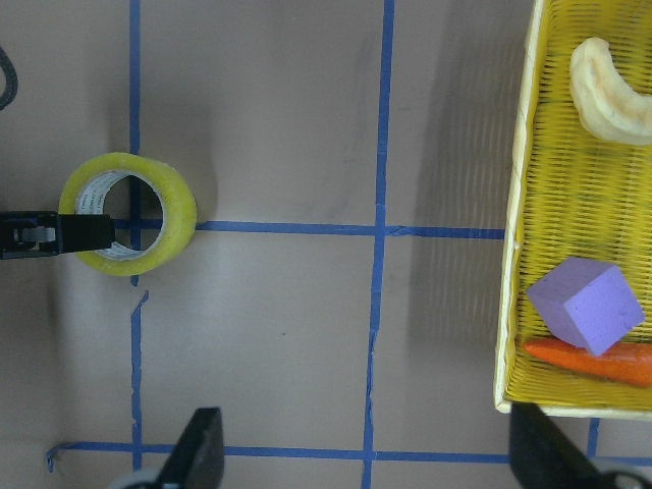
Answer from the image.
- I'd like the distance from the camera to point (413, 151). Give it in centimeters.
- Around 46.3 cm.
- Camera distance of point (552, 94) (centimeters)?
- About 45.2 cm.
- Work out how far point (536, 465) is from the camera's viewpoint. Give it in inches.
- 5.0 in, roughly.
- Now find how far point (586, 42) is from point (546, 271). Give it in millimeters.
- Approximately 214 mm.
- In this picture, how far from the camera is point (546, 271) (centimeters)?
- Point (546, 271) sits about 46.7 cm away.
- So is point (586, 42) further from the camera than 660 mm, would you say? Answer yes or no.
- No.
